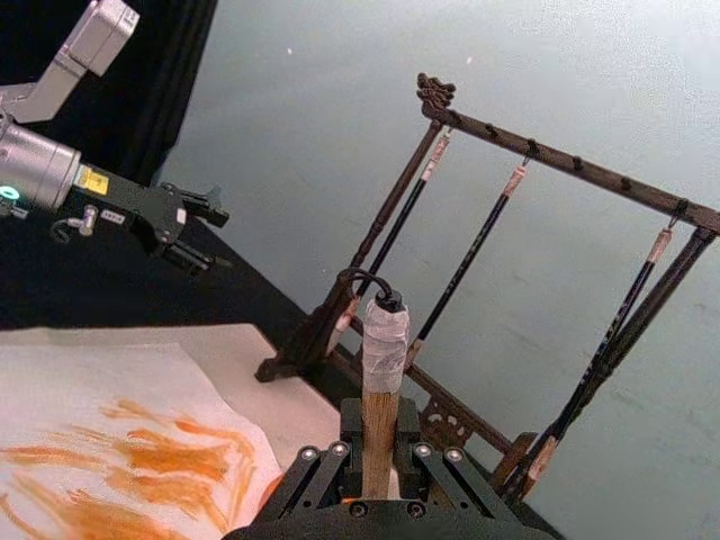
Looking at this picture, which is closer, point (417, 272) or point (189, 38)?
point (417, 272)

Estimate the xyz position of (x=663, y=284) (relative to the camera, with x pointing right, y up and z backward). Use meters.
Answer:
(0.229, -0.010, -0.329)

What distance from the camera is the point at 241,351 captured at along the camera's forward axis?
0.52 metres

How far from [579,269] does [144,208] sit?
468 mm

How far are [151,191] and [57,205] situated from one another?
8.1 cm

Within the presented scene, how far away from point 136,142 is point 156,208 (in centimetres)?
65.9

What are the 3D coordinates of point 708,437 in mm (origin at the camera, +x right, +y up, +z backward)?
(346, -165, -434)

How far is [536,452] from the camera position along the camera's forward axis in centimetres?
35.8

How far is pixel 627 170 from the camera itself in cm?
49.1

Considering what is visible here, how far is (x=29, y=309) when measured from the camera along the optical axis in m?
0.41

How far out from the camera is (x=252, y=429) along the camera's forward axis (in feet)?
1.28

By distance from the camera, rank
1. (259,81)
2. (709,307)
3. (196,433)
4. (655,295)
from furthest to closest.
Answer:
(259,81) > (709,307) > (196,433) > (655,295)

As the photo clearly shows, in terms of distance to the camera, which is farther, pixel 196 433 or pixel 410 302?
pixel 410 302

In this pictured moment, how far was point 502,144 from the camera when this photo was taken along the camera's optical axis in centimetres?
41.3

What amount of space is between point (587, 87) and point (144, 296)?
0.58m

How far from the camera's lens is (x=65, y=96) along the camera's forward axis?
0.32 m

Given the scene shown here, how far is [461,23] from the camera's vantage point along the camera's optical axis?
619mm

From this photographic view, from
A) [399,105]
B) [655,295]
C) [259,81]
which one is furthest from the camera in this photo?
[259,81]

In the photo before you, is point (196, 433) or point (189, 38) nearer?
point (196, 433)

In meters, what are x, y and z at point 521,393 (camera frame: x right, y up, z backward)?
(0.200, -0.150, -0.537)

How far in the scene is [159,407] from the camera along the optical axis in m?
0.37

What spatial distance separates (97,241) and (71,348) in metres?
0.26

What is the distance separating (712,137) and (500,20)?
0.30m
